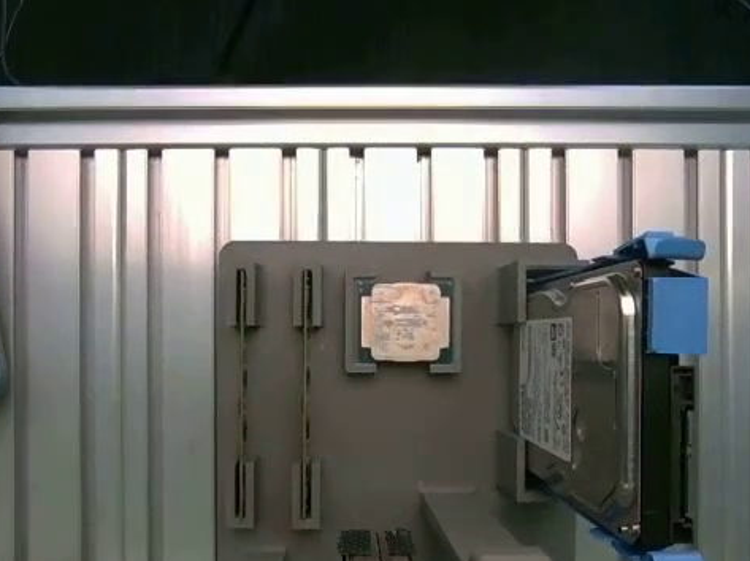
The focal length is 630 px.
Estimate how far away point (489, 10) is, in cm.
117.7
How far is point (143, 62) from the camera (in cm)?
117.0
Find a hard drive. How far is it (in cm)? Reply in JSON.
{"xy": [606, 400], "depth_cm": 23.1}
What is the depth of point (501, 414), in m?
0.358
